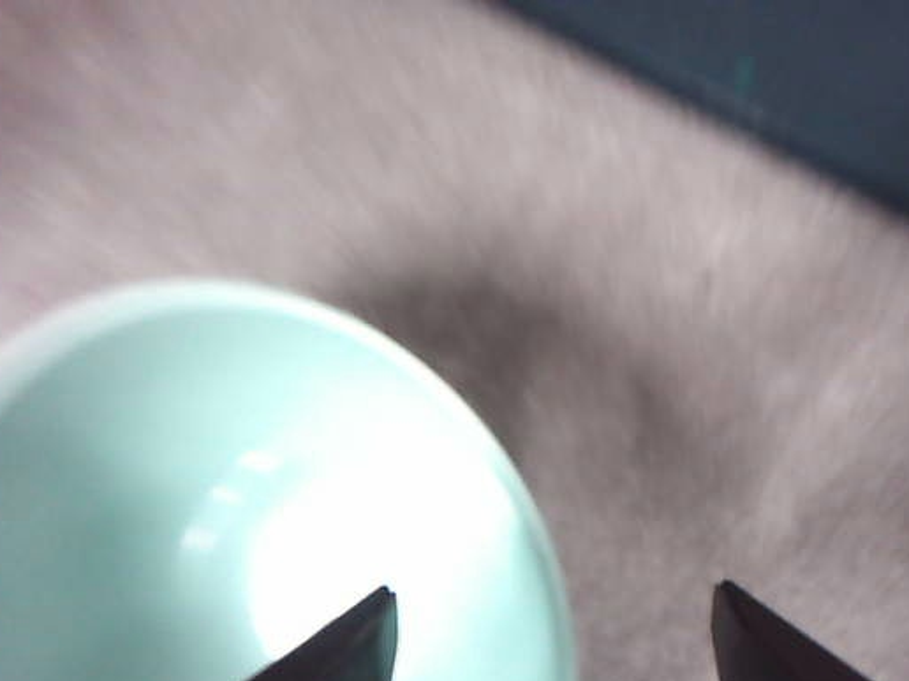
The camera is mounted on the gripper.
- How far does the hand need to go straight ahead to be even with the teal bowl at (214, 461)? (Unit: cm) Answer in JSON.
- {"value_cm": 5.3}
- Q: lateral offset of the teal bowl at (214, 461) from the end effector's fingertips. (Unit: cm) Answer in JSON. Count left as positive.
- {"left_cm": 7.3}
